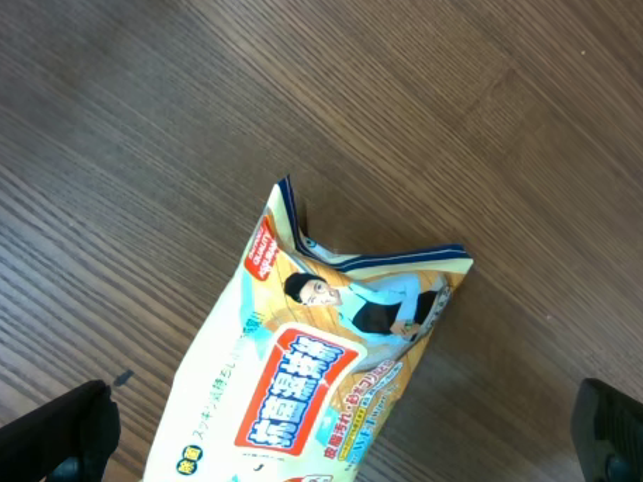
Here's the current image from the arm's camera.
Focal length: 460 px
The spot at pixel (83, 337) has a depth from the camera of 26.7 centimeters.
Of the spot at pixel (602, 151) and the spot at pixel (80, 93), the more remote from the camera is the spot at pixel (602, 151).
In camera coordinates, the spot at pixel (608, 281) has a depth of 29.9 centimeters.
Measured in 3D, the distance from the spot at pixel (608, 281) to the spot at pixel (619, 35) is 15.7 centimeters.
The spot at pixel (315, 189) and the spot at pixel (80, 93) are 13.2 centimeters apart.
